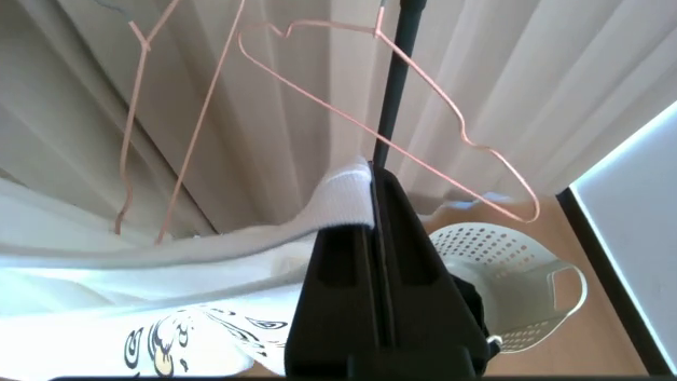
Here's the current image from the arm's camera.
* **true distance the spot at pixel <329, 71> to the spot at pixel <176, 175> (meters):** 0.496
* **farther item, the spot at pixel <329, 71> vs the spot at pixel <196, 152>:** spot at pixel <196, 152>
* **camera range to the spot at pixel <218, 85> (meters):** 0.687
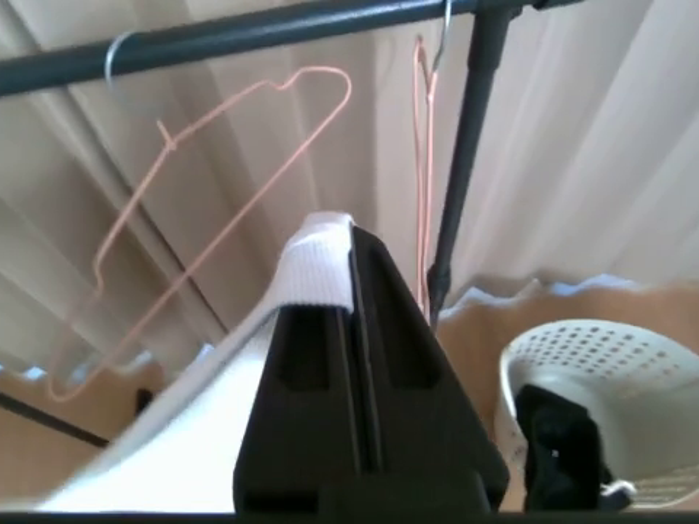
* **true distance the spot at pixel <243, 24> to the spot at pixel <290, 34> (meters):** 0.030
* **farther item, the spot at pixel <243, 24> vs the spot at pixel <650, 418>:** spot at pixel <650, 418>
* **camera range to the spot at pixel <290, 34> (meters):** 0.283
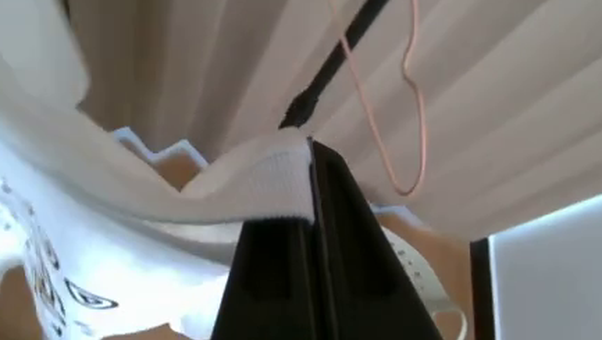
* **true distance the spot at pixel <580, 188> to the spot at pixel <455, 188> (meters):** 0.316
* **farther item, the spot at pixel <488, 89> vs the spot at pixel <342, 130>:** spot at pixel <342, 130>
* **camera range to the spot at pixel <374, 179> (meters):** 1.389
